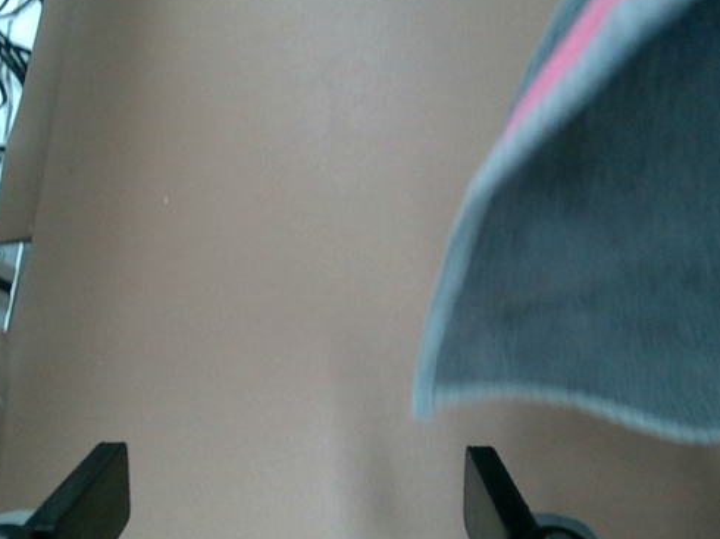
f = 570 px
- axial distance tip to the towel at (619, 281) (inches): 3
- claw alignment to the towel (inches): 5 to the right and 2 up
